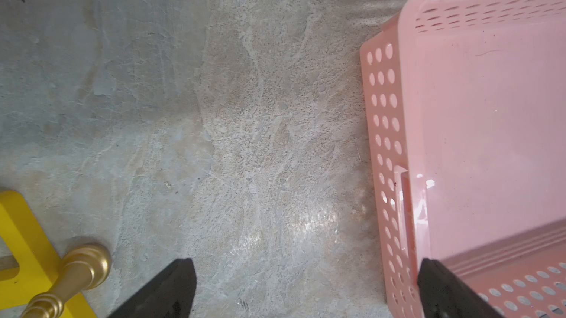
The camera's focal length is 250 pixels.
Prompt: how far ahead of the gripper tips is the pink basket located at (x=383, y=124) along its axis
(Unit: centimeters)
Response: Around 10.1 cm to go.

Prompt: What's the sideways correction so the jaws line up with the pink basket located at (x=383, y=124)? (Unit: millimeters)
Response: 55 mm right.

